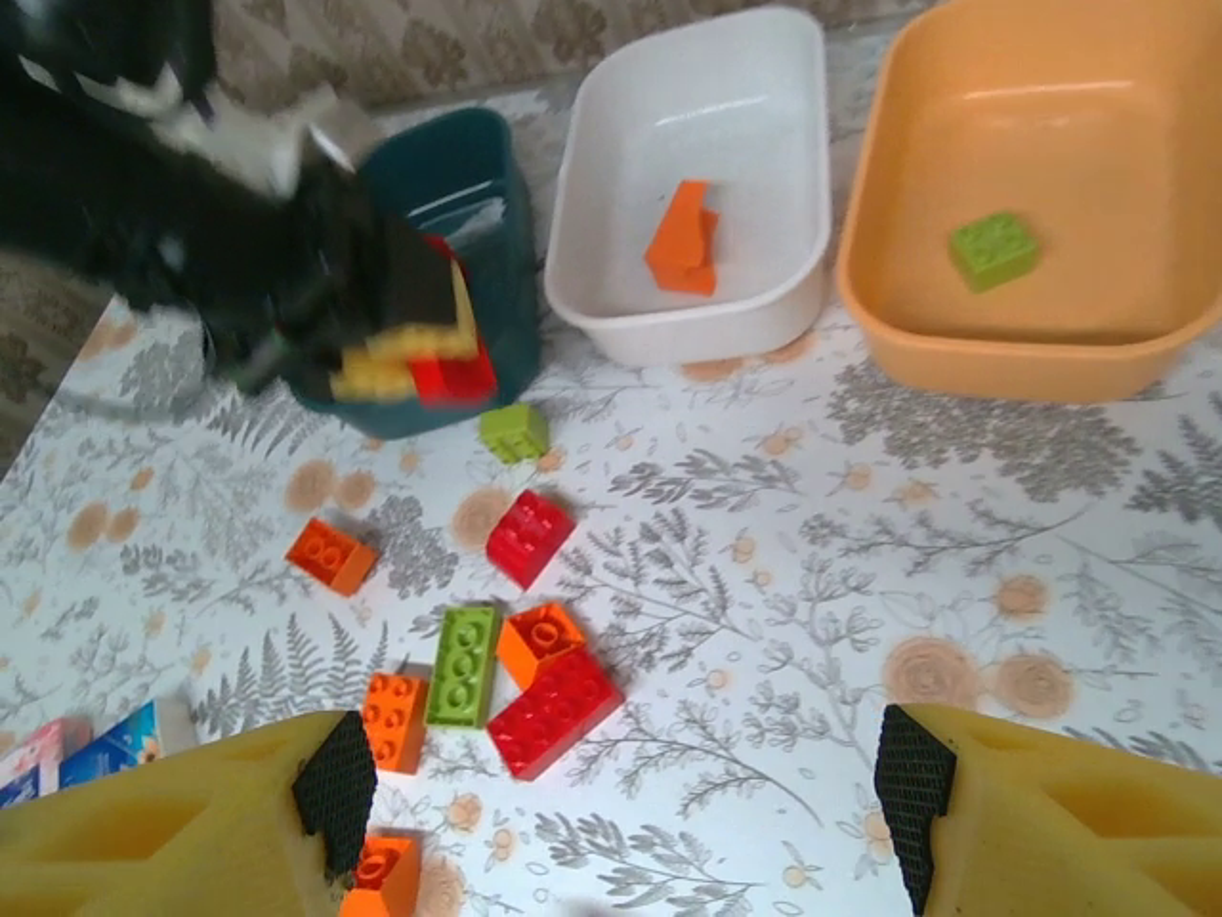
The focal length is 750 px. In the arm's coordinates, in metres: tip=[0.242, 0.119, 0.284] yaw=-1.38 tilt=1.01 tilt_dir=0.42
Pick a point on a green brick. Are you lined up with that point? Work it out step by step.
Green brick: pixel (512, 432)
Where the gripper would land, going straight down: (841, 842)
Offset right in the picture ~ -0.149 m
Offset up in the picture ~ 0.217 m
Picture right, in the arm's axes = (cos(yaw), sin(yaw)) = (cos(-1.38), sin(-1.38)) = (0.190, -0.982)
Picture up, in the arm's axes = (-sin(yaw), cos(yaw)) = (0.982, 0.190)
Move = offset right * picture right + offset up * picture up = -0.149 * (0.190, -0.982) + 0.217 * (0.982, 0.190) = (0.185, 0.188) m
Target = tip + move = (0.242, 0.119) + (0.185, 0.188) = (0.427, 0.307) m
Length of the move = sqrt(0.185**2 + 0.188**2) = 0.264 m
Lined up (within 0.02 m)? 0.264 >= 0.02, so no
